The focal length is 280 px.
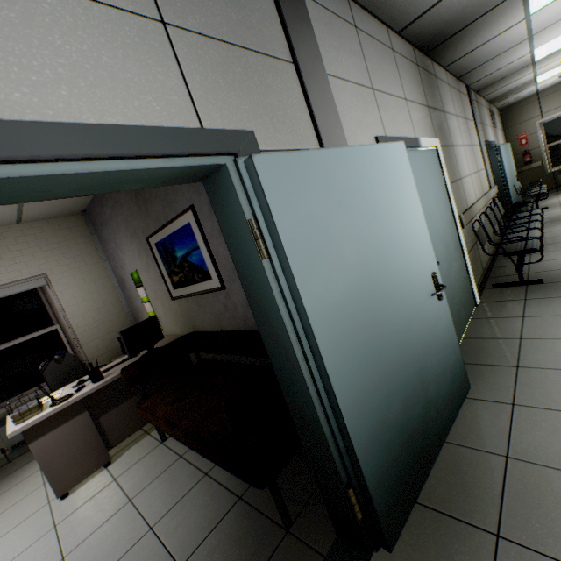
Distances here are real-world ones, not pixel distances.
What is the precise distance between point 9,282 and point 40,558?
3.75m

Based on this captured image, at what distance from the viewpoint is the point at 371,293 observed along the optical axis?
1.55 meters

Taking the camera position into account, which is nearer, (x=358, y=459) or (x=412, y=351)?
(x=358, y=459)

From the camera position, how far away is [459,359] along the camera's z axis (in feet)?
7.32

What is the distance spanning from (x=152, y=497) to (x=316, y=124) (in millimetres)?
3147

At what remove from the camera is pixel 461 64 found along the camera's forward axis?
4.42 metres

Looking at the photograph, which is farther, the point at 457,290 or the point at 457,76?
the point at 457,76

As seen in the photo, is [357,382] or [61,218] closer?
[357,382]

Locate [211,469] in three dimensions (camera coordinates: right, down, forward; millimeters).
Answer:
(-607, 1666, 2475)

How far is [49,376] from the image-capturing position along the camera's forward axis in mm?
3873

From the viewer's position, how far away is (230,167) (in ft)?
3.84

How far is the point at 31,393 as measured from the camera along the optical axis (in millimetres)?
4363

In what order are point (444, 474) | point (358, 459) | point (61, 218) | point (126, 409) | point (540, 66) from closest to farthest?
point (358, 459) → point (444, 474) → point (126, 409) → point (61, 218) → point (540, 66)

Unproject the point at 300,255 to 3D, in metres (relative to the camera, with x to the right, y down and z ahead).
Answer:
(0.09, -0.11, 1.24)

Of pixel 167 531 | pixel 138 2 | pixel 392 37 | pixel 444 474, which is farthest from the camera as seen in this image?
pixel 392 37

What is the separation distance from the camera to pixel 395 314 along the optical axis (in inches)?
66.7

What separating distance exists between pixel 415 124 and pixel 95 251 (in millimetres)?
5400

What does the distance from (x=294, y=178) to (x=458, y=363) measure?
1.97 metres

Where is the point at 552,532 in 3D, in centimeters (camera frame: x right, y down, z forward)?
(127, 117, 131)

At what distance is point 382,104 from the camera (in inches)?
96.0

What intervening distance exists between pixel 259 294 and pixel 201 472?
2099mm

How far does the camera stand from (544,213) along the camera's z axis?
724cm

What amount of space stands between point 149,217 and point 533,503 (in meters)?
4.03
